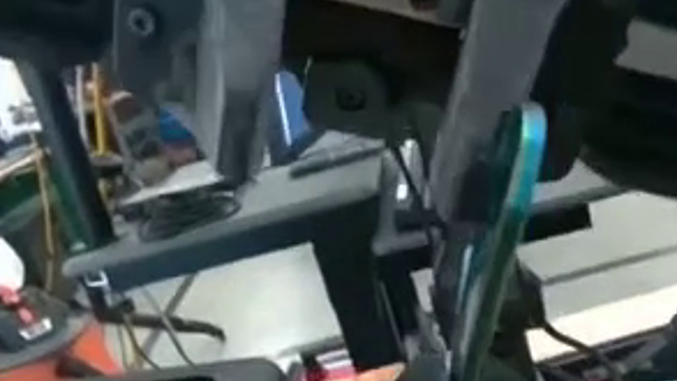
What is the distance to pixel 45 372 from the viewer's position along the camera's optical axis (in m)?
2.489

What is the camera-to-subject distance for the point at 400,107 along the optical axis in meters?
0.167

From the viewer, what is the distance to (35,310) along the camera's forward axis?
8.774 feet

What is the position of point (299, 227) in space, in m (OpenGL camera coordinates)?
(-0.053, -0.053, -1.047)

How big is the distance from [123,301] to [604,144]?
3.528 feet

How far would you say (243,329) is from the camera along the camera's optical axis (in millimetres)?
3019

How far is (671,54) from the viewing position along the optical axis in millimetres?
148

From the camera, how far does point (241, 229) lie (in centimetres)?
104.9

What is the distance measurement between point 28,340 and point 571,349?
2.295 metres

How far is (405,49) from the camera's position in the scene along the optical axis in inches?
6.37

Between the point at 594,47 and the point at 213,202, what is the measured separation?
102.0cm

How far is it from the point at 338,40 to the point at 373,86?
0.012 meters

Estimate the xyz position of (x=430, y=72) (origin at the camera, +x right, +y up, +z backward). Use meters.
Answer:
(0.020, 0.025, -0.163)

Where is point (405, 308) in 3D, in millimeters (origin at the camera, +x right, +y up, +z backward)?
(95, -166, -1039)

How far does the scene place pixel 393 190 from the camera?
3.631ft

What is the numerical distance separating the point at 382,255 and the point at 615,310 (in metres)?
0.349

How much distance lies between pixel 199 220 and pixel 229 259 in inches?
3.01

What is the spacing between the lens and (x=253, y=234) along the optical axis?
1050 millimetres
